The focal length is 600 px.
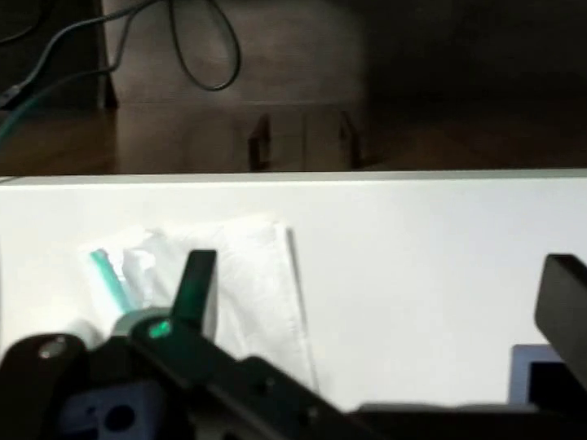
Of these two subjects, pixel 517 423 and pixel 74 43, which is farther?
pixel 74 43

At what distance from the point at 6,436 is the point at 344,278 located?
0.462m

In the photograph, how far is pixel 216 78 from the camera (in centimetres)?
135.3

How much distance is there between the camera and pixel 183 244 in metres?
0.530

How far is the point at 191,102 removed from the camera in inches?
53.81

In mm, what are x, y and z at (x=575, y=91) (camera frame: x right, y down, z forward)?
(622, -284, 1351)

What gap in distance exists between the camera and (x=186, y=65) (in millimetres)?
1343

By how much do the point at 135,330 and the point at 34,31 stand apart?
4.441 ft

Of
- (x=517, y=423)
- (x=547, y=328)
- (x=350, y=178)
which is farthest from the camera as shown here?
(x=350, y=178)

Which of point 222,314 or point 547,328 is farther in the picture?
point 222,314

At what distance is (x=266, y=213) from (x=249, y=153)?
118 mm

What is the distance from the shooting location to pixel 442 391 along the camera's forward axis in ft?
1.869

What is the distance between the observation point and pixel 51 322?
1.824 feet

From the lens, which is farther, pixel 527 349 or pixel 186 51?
pixel 186 51

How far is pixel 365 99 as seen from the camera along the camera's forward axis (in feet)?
4.482

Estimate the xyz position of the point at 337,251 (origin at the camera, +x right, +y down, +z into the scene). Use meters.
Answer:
(0.038, 0.028, 0.530)

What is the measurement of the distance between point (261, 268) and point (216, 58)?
0.913 meters

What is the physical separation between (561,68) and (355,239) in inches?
40.56

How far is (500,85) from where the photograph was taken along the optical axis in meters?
1.351

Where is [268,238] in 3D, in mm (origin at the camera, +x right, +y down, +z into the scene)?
(-22, 16, 527)

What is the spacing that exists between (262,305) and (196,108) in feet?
2.835

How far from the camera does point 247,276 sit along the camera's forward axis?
53.8cm

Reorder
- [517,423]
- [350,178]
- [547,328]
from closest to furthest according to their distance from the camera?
[517,423] < [547,328] < [350,178]
